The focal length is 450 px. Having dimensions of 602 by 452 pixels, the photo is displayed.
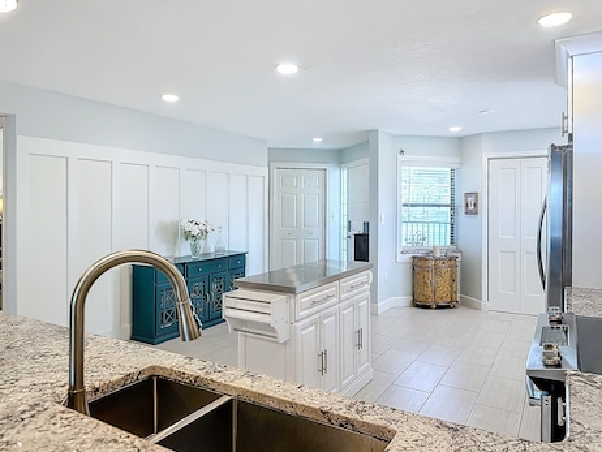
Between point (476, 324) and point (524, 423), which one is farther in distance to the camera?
point (476, 324)

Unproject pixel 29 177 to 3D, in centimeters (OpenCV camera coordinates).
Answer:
(-233, -42, 380)

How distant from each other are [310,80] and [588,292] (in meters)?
2.38

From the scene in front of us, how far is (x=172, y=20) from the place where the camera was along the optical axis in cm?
238

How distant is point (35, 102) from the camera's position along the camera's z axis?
3.82 metres

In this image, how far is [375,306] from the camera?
5.92 m

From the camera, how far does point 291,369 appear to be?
2.81 metres

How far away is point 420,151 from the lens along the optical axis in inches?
252

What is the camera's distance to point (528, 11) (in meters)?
2.31

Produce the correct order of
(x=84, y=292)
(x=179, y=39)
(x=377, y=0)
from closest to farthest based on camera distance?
(x=84, y=292)
(x=377, y=0)
(x=179, y=39)

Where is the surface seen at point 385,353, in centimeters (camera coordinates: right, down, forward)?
(79, 120, 434)

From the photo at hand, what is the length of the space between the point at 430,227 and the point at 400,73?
3.62 metres

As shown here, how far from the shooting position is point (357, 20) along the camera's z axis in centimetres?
239

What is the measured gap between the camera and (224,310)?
2.99 m

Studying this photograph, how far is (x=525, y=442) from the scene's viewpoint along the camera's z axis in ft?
2.84

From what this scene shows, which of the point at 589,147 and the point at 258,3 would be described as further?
the point at 589,147

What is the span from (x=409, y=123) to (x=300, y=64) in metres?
2.63

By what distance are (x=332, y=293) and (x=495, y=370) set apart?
1.78 meters

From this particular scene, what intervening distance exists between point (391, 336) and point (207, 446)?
13.2 feet

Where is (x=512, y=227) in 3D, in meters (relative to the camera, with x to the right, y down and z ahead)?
(2.78, 0.01, 6.00)

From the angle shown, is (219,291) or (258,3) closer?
(258,3)

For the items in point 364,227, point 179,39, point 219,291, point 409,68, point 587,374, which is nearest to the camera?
point 587,374

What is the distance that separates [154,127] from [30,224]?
1679mm
